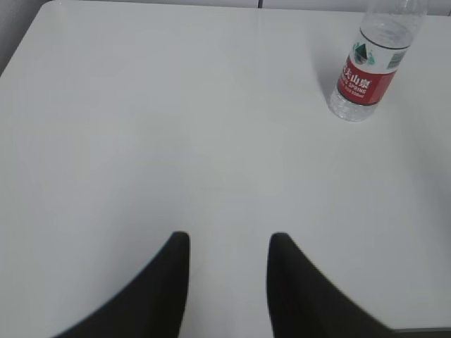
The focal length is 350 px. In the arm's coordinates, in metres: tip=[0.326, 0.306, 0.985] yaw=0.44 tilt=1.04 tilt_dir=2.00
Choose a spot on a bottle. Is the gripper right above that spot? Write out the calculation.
Bottle: pixel (392, 22)
Spot straight below the gripper: below the picture
Gap right in the picture ~ 0.175 m
Gap up in the picture ~ 0.294 m
Picture right, in the arm's axes = (cos(yaw), sin(yaw)) = (cos(0.44), sin(0.44)) = (0.905, 0.426)
Picture up, in the arm's axes = (-sin(yaw), cos(yaw)) = (-0.426, 0.905)
Move = gap right * picture right + gap up * picture up = 0.175 * (0.905, 0.426) + 0.294 * (-0.426, 0.905) = (0.033, 0.341) m
Target = tip + move = (0.326, 0.306) + (0.033, 0.341) = (0.359, 0.647) m
Length of the move = sqrt(0.033**2 + 0.341**2) = 0.343 m
Lined up (within 0.02 m)? 0.343 >= 0.02, so no
